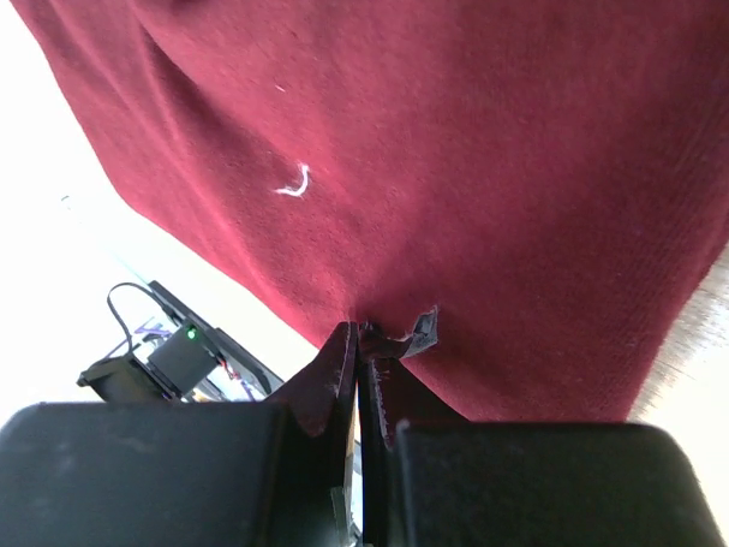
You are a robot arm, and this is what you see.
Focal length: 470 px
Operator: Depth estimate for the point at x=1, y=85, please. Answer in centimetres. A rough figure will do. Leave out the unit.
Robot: 38
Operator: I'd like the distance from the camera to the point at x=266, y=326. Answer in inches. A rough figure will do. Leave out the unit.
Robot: 13
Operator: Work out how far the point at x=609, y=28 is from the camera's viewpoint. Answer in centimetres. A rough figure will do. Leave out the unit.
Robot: 6
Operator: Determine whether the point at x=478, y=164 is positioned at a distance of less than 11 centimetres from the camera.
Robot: Yes
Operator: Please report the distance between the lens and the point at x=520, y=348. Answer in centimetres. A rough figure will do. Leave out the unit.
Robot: 11
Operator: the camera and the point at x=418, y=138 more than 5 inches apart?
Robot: No
